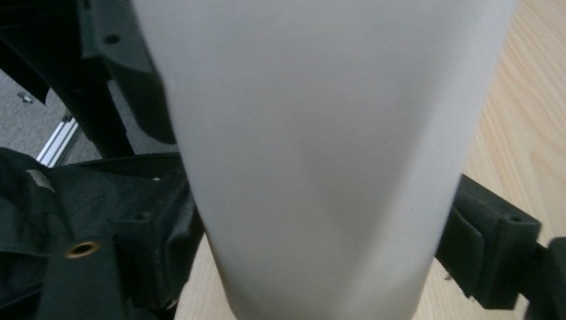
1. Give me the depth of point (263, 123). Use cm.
4.6 cm from the camera.
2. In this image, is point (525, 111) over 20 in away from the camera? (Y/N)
N.
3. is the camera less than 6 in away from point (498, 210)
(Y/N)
Y.
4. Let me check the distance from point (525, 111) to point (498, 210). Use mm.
I get 233 mm.
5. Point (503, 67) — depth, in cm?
Its depth is about 27.1 cm.
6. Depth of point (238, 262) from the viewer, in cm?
Close to 6.8 cm.
